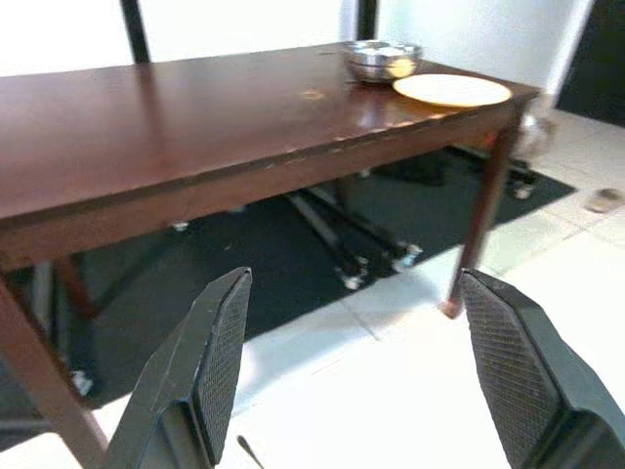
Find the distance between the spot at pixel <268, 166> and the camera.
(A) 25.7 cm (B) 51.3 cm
(B) 51.3 cm
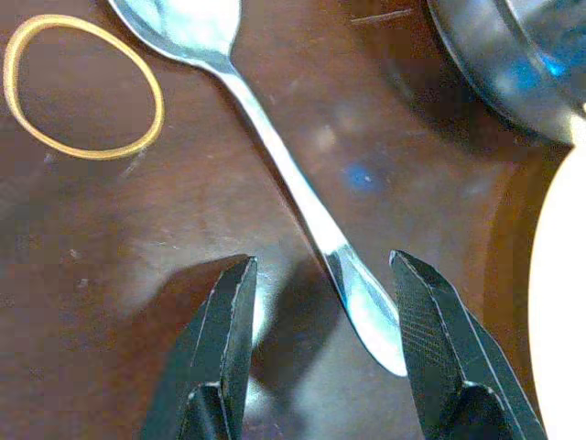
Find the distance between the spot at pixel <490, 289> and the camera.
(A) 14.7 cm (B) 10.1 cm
(A) 14.7 cm
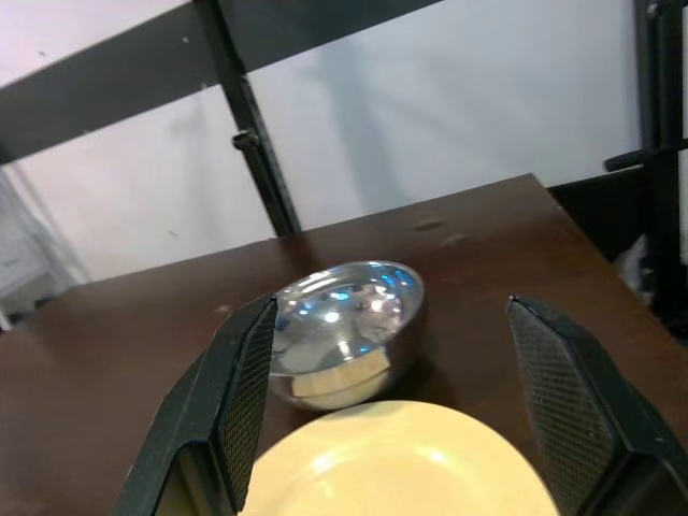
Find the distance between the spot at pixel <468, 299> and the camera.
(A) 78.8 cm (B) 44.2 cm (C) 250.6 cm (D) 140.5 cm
(B) 44.2 cm
